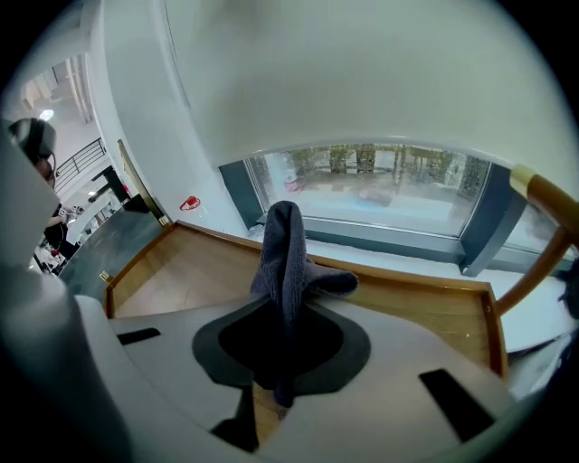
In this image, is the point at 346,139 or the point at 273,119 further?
the point at 273,119

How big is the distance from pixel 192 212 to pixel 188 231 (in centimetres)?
11.3

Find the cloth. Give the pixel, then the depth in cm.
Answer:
(282,249), 10.5 cm

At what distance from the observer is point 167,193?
13.14 inches

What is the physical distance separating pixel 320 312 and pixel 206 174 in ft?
1.79

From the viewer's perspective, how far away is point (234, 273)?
0.587 ft

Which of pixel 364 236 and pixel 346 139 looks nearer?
pixel 346 139

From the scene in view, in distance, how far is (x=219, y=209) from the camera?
20.11 inches

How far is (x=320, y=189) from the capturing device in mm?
750

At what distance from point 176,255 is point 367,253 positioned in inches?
21.11

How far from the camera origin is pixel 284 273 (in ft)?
0.32

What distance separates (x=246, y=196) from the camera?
58.9cm

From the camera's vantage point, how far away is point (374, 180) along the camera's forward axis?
586 mm

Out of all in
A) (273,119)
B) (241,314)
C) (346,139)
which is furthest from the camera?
(273,119)

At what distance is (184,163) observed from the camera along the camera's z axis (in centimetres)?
35.8

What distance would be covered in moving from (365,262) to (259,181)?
572 mm

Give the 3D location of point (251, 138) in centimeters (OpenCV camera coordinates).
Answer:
(-8.9, -21.3, 28.6)

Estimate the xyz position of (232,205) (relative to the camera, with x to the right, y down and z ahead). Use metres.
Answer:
(-0.249, -0.094, 0.562)
